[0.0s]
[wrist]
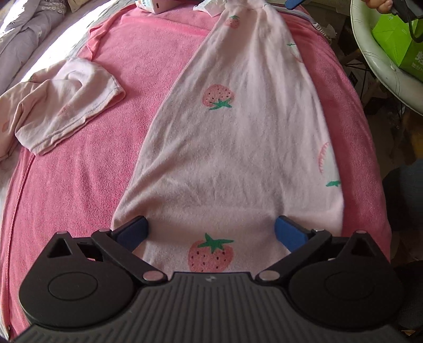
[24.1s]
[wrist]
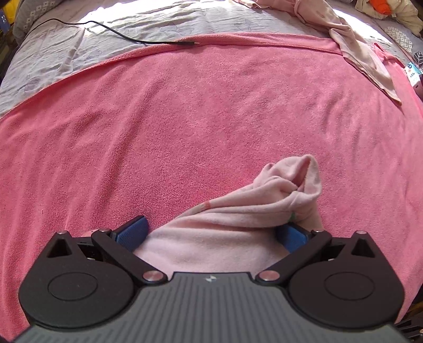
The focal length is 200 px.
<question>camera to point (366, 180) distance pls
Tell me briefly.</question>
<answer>Along the camera's viewing axis, point (366, 180) is 18.0cm out.</answer>
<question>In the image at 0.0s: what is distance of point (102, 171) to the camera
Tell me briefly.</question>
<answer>Point (102, 171) lies at roughly 17.3cm from the camera.</answer>
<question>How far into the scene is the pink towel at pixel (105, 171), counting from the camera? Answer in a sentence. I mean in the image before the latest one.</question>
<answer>The camera sees the pink towel at pixel (105, 171) at a depth of 17.2cm.</answer>
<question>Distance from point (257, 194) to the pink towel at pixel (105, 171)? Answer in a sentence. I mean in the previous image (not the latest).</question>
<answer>The real-world distance between the pink towel at pixel (105, 171) and point (257, 194) is approximately 14.1cm.</answer>
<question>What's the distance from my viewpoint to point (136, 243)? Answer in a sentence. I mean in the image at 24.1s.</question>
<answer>From the look of it, point (136, 243) is 11.3cm from the camera.</answer>
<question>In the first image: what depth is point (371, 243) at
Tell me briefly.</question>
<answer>Point (371, 243) lies at roughly 6.9cm from the camera.</answer>
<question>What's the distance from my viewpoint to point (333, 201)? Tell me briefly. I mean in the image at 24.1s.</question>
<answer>The camera is separated from point (333, 201) by 16.6cm.</answer>
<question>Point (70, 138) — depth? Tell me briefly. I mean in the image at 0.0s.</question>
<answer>The distance from the camera to point (70, 138) is 20.0cm.</answer>
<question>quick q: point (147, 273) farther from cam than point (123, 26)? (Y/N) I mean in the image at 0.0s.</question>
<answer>N</answer>
